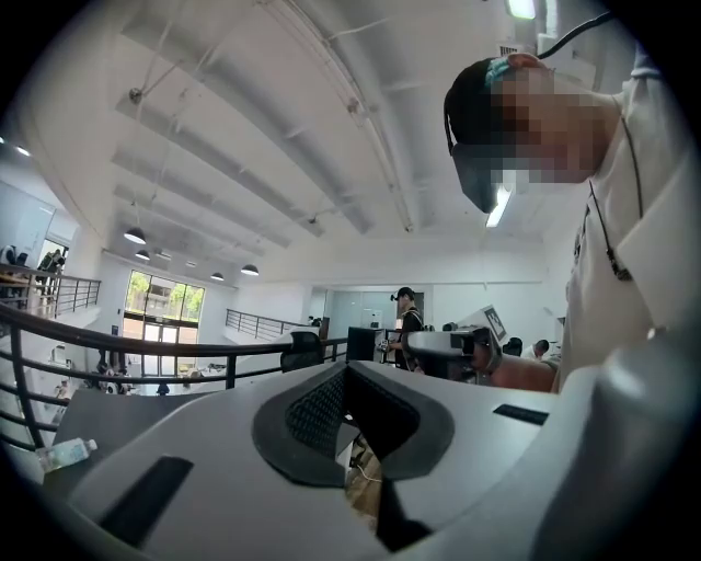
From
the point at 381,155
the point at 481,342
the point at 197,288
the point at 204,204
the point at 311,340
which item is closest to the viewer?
the point at 481,342

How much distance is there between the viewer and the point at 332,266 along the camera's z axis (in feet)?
15.796

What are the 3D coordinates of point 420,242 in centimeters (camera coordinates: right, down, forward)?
(175.8, -92.9, 378.9)

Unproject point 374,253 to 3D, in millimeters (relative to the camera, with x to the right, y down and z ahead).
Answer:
(688, -715, 4291)

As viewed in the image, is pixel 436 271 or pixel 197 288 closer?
pixel 436 271

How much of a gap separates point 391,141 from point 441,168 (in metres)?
1.020

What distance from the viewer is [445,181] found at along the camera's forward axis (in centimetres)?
234.2

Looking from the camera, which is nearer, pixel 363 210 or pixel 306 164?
pixel 306 164

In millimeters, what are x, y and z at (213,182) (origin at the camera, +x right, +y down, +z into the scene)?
(-3007, -2196, 2744)

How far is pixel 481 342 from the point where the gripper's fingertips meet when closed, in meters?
0.209

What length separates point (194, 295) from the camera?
607.1 centimetres

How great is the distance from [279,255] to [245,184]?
3.362 metres

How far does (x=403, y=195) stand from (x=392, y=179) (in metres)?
0.466

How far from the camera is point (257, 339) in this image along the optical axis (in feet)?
18.920

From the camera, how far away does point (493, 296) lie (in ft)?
9.669

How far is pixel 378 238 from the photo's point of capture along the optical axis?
430.6 centimetres

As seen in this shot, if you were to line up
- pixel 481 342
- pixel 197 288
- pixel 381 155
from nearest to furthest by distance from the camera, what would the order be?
pixel 481 342, pixel 381 155, pixel 197 288

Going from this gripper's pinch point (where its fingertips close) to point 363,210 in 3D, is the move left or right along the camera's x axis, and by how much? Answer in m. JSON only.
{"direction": "right", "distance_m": 0.341}

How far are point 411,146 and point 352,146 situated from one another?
2.824ft

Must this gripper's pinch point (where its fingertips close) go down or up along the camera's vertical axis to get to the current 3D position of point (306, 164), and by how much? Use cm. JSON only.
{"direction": "up", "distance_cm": 194.3}

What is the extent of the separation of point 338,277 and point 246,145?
3.689 m

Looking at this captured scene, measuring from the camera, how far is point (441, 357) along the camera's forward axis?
0.648 feet

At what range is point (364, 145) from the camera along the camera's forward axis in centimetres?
201.9

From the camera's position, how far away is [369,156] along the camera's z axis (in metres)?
2.194

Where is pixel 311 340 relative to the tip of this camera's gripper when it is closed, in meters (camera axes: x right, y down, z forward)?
(-0.332, 0.479, 1.297)

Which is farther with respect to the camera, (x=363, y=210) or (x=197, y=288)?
(x=197, y=288)

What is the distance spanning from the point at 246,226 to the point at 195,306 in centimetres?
540.3
